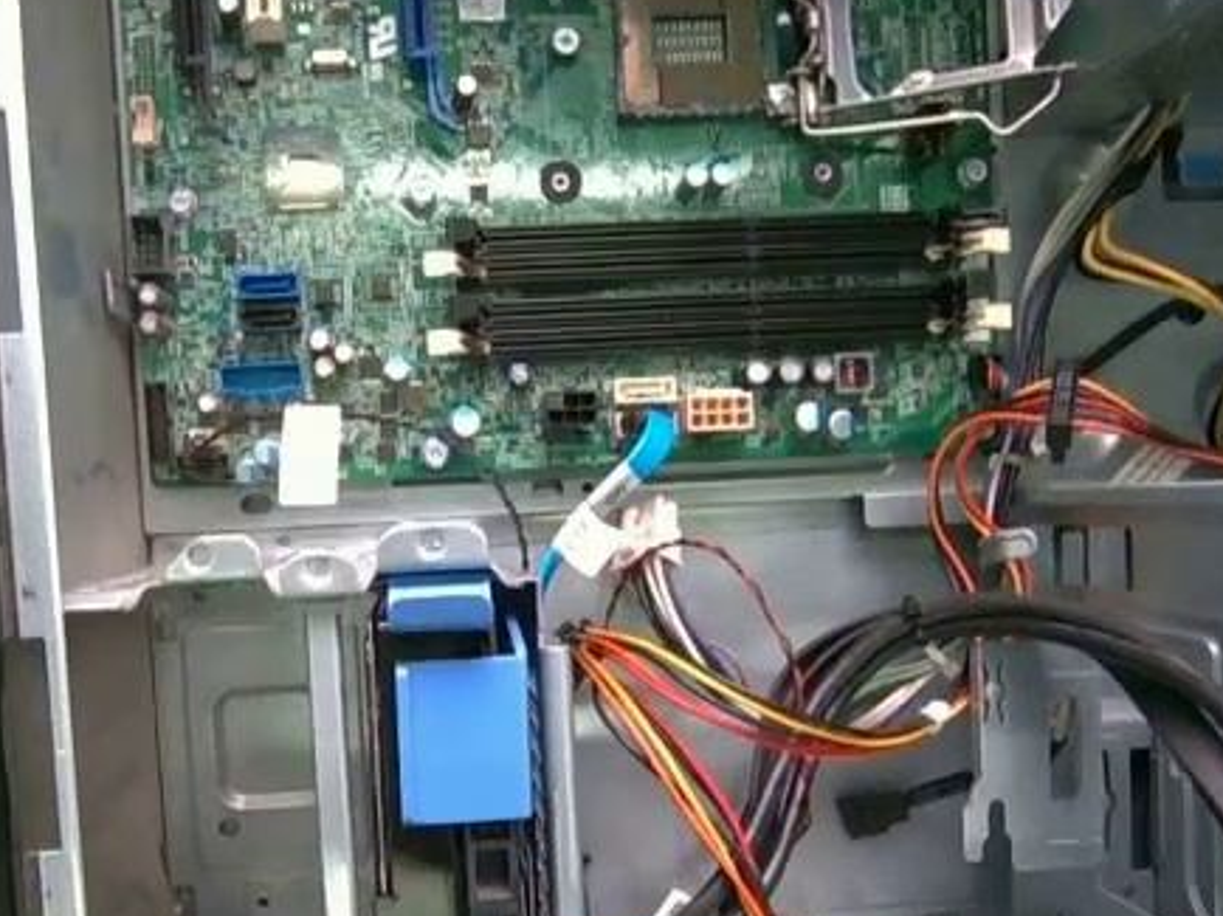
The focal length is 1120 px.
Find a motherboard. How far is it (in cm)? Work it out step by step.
Pixel: (474, 181)
Opposite edges: (128, 177), (990, 177)
Apparent size = 990 - 128 = 862 px
True size ≈ 24.3 cm
Depth = focal length * true size / apparent size = 1120 * 24.3 / 862 = 31.6 cm
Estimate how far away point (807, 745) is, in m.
0.262
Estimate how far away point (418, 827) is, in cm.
18.2
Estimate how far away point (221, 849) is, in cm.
33.2
